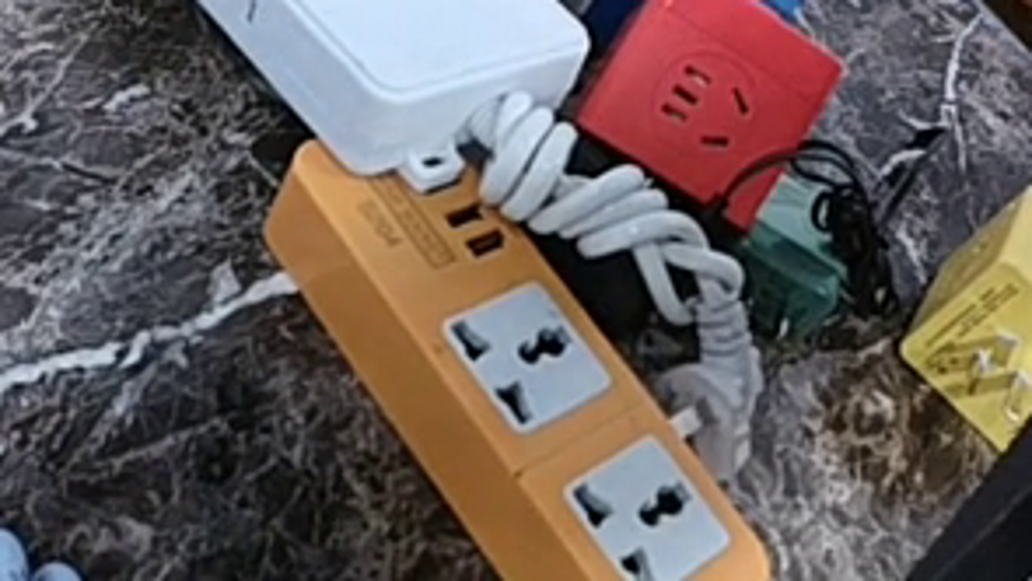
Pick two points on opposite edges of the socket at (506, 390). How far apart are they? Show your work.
Physical size ≈ 5.6 cm
Endpoints: (416, 458), (593, 326)
Apparent size = sqrt((593 - 416)^2 + (458 - 326)^2) = 221 px
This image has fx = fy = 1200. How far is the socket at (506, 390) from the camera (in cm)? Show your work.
Distance = focal length * physical size / apparent size = 1200 * 5.6 / 221 = 30.4 cm
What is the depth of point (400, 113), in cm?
28.4
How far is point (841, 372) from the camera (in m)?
0.387
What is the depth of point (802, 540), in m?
0.344
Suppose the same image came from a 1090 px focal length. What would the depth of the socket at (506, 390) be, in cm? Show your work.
Distance = focal length * physical size / apparent size = 1090 * 5.6 / 221 = 27.6 cm
